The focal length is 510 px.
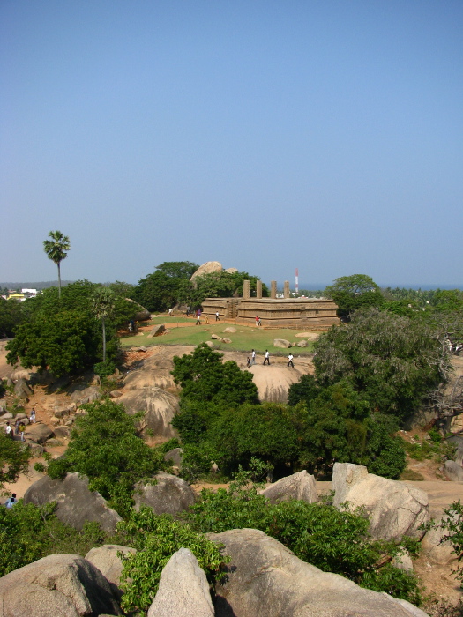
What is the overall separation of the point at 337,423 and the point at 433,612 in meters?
11.1

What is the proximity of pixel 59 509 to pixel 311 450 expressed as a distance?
11061mm

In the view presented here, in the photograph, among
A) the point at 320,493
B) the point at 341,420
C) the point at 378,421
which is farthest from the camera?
the point at 378,421

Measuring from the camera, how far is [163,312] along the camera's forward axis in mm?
58500

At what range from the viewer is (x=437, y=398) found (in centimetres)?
2989

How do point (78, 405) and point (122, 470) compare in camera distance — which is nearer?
point (122, 470)

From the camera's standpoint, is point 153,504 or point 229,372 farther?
point 229,372

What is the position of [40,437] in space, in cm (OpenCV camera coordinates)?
(-1049, 708, 2786)

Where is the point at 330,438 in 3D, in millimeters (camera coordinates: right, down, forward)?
(4286, 5645, 22047)

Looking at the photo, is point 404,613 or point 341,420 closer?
point 404,613

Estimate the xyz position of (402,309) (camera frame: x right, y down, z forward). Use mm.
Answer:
(15995, 124, 47500)

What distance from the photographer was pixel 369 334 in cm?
3072

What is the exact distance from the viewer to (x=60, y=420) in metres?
30.4

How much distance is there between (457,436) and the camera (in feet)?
91.0

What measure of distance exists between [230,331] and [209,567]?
105 feet

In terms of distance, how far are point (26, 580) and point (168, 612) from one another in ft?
9.47

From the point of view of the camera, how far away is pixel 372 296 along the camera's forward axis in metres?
56.9

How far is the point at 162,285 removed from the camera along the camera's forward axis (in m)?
58.5

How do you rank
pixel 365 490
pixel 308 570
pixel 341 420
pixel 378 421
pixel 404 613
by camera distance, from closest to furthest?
pixel 404 613
pixel 308 570
pixel 365 490
pixel 341 420
pixel 378 421

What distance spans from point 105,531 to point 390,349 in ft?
68.2

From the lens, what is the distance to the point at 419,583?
41.0ft

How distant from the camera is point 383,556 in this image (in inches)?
510

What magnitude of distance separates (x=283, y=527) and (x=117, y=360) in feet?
85.4
